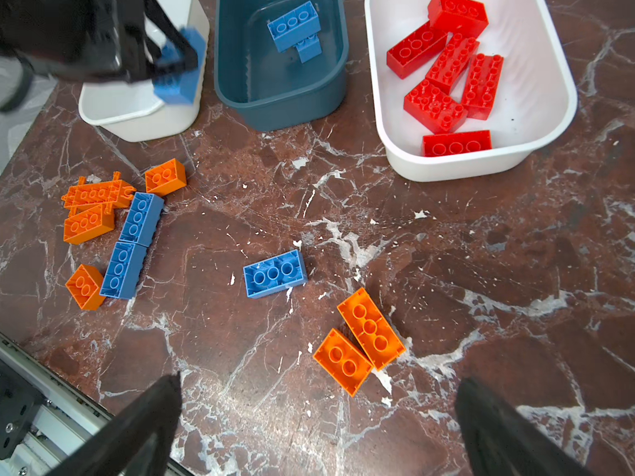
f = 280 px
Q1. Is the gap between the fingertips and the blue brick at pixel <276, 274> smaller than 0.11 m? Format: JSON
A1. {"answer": false}

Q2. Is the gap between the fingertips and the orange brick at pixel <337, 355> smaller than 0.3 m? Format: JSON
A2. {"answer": true}

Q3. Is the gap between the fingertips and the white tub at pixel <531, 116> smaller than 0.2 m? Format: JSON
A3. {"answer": false}

